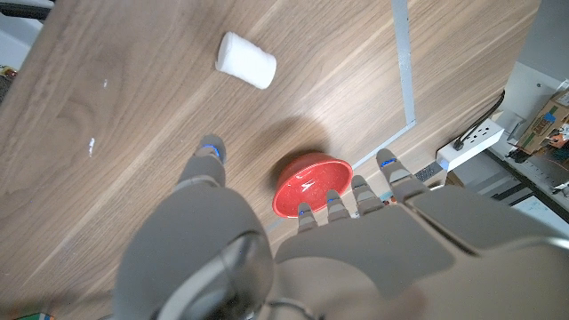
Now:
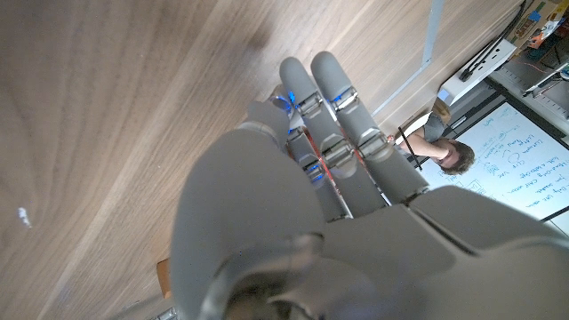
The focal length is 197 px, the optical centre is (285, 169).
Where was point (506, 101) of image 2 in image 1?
[533, 195]
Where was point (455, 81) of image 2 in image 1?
[450, 149]
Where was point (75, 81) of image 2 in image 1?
[154, 66]
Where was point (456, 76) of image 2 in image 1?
[450, 145]
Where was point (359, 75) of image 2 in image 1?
[343, 116]
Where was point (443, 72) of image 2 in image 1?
[435, 137]
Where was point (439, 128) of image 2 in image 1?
hidden
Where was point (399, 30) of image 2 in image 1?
[375, 88]
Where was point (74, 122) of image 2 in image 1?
[144, 89]
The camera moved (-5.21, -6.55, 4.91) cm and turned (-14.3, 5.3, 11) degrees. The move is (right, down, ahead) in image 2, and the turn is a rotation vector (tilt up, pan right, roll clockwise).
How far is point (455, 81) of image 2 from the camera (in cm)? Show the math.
Same point in image 1: (450, 149)
Lens distortion: small, but non-square pixels can throw off triangulation
Depth by eye ~ 49.0 cm
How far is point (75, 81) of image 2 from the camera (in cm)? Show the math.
Same point in image 1: (154, 66)
Lens distortion: small, but non-square pixels can throw off triangulation
Depth by eye ~ 10.6 cm
